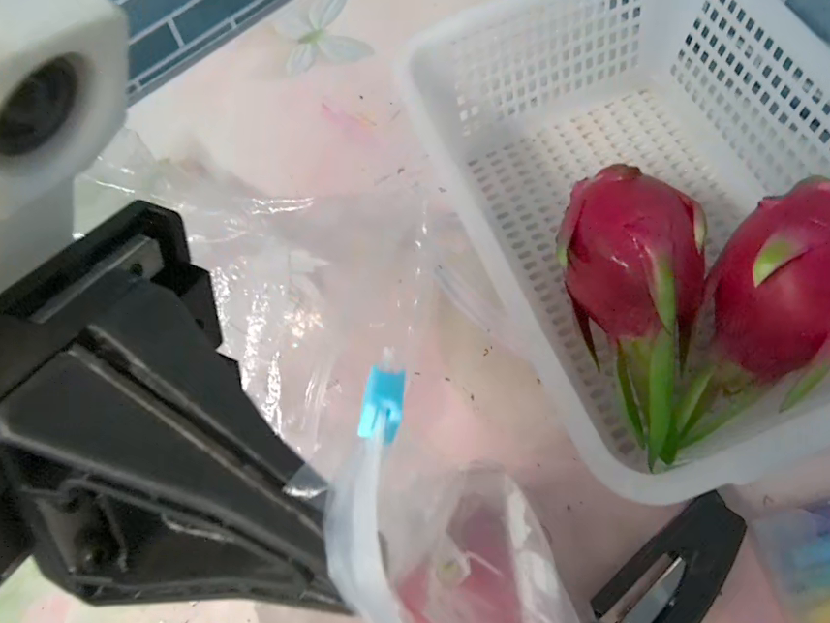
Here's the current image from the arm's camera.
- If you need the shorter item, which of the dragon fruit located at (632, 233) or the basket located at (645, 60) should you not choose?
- the basket
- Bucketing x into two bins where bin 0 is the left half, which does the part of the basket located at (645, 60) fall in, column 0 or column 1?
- column 1
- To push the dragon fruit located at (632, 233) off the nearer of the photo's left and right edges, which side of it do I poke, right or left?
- left
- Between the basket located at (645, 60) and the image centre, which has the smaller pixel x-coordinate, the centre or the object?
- the centre
